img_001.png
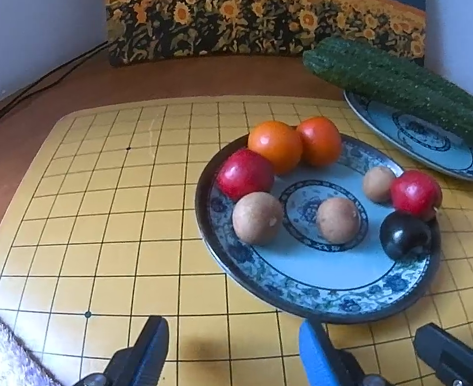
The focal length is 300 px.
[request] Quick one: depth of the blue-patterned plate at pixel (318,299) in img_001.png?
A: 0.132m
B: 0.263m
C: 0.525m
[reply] A: 0.132m
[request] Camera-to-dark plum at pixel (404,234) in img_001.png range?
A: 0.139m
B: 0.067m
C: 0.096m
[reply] A: 0.139m
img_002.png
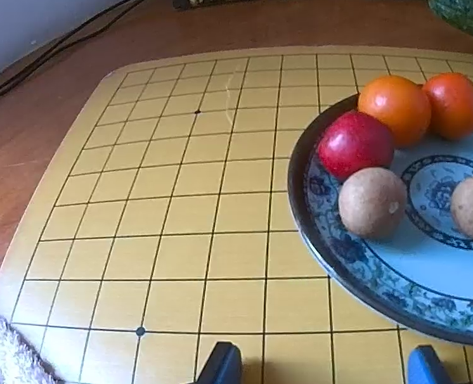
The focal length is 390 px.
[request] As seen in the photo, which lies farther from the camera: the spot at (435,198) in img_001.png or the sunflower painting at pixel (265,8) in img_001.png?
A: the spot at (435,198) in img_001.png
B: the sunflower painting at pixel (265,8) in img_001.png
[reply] B: the sunflower painting at pixel (265,8) in img_001.png
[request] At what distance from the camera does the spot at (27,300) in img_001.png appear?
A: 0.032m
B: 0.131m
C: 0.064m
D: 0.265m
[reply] B: 0.131m
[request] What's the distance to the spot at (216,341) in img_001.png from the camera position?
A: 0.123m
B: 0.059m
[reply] A: 0.123m
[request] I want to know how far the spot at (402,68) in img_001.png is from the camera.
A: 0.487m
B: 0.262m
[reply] B: 0.262m
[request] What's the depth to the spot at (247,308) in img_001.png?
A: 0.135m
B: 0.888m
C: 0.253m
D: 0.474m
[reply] A: 0.135m
